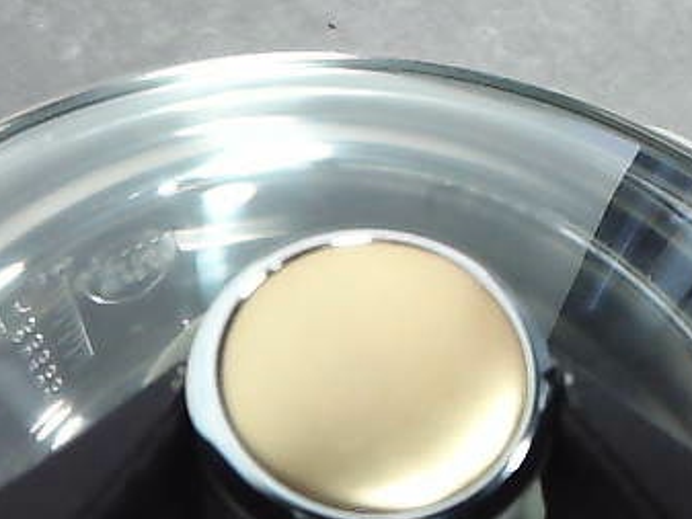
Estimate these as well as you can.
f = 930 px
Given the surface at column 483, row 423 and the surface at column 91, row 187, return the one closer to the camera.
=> the surface at column 483, row 423
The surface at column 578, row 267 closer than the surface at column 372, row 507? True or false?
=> false
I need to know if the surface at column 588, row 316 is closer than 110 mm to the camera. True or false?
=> false
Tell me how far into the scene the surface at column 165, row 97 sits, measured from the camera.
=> 212 mm
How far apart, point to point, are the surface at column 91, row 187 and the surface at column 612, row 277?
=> 115 mm
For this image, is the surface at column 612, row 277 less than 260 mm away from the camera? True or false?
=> true
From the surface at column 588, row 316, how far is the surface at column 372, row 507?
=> 117 mm
